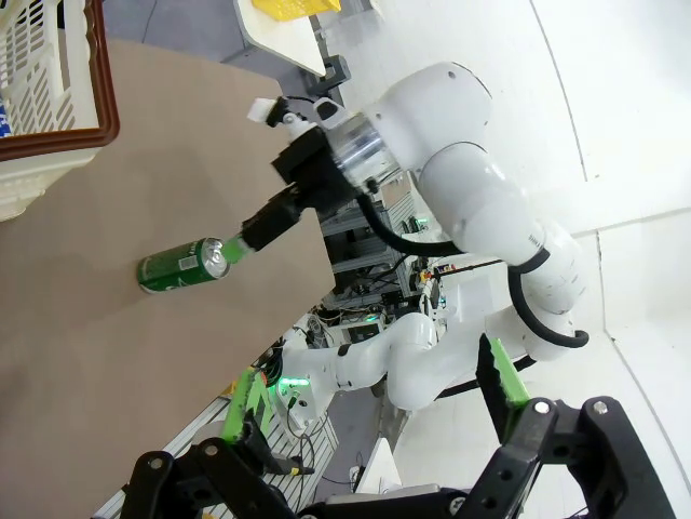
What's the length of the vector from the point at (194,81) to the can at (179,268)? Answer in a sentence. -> The can at (179,268) lies at a distance from the point at (194,81) of about 0.42m.
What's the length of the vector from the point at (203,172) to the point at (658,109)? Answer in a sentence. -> The point at (658,109) lies at a distance from the point at (203,172) of about 4.69m.
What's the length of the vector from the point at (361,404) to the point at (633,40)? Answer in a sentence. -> The point at (633,40) lies at a distance from the point at (361,404) of about 4.82m.
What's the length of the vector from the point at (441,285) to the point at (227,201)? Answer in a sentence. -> The point at (227,201) lies at a distance from the point at (441,285) of about 2.60m.
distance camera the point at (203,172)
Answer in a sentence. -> From the viewpoint of this photo, the point at (203,172) is 0.65m away.
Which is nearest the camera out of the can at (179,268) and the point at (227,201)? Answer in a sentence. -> Between the can at (179,268) and the point at (227,201), the one that comes first in depth is the can at (179,268).
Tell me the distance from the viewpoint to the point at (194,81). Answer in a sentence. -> The range from the camera to the point at (194,81) is 0.65m.
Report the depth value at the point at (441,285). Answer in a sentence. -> In this image, the depth of the point at (441,285) is roughly 3.09m.
